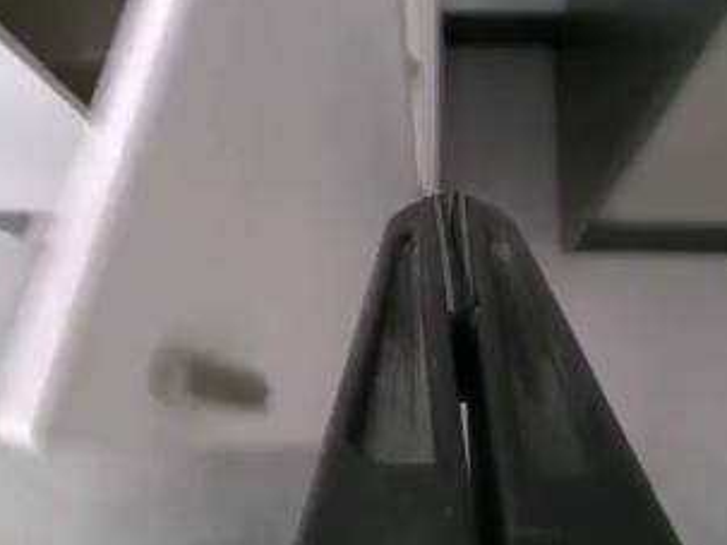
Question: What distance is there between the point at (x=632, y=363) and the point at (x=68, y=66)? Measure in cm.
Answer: Around 71.1 centimeters, point to point.

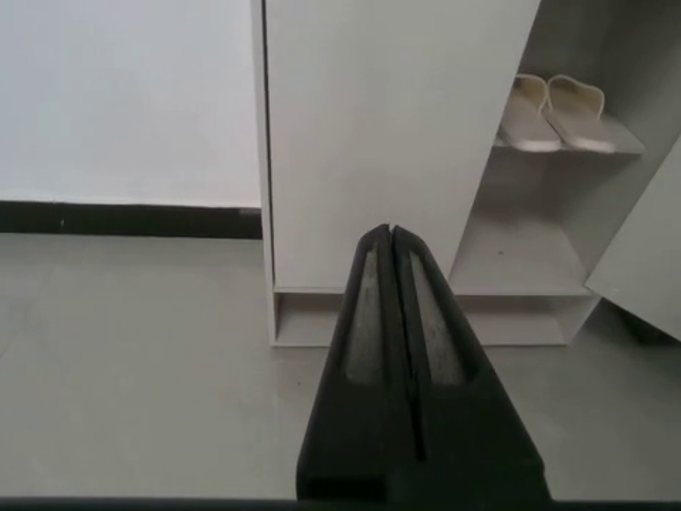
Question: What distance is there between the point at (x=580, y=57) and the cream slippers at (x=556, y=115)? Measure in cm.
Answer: Around 19.0 centimeters, point to point.

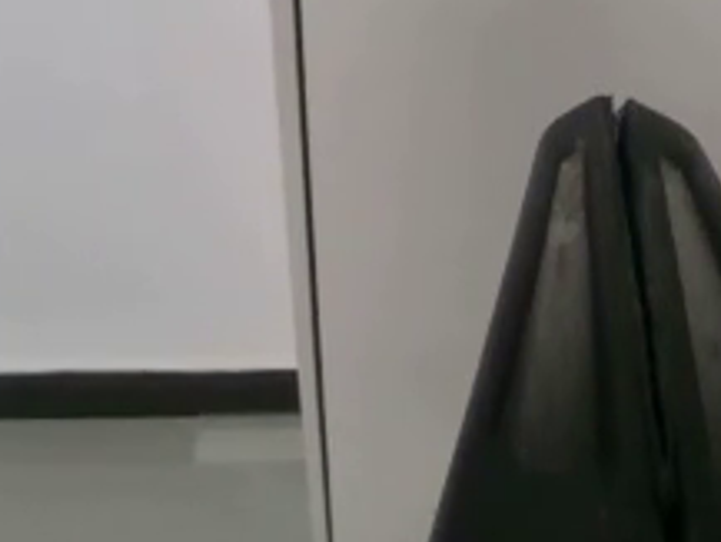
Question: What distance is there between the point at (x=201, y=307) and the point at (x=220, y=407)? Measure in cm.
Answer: Around 14.7 centimeters, point to point.

